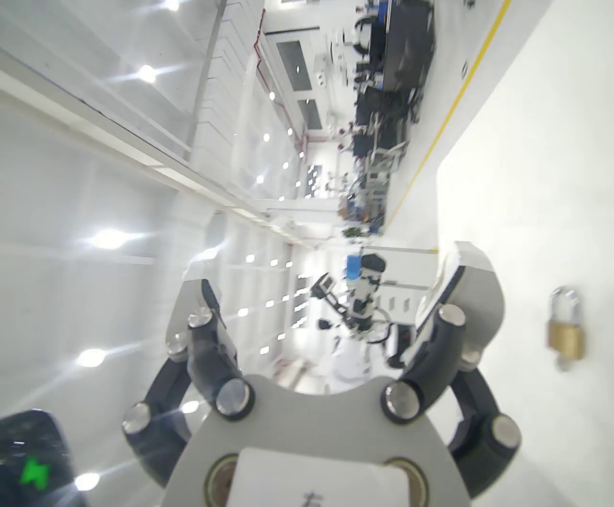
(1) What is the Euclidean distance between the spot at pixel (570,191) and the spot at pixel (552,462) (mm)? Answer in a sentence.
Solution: The spot at pixel (570,191) and the spot at pixel (552,462) sit about 326 millimetres from each other.
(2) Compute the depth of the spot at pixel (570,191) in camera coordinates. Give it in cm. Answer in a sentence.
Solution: Looking through the camera, the spot at pixel (570,191) is about 26.2 centimetres away.
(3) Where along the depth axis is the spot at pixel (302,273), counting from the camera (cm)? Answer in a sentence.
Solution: From where the picture was taken, the spot at pixel (302,273) is about 794.9 centimetres away.
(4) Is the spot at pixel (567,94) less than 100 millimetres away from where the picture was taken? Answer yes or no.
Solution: no
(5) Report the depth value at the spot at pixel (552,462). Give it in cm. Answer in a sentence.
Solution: The estimated depth of the spot at pixel (552,462) from the camera is 23.8 centimetres.
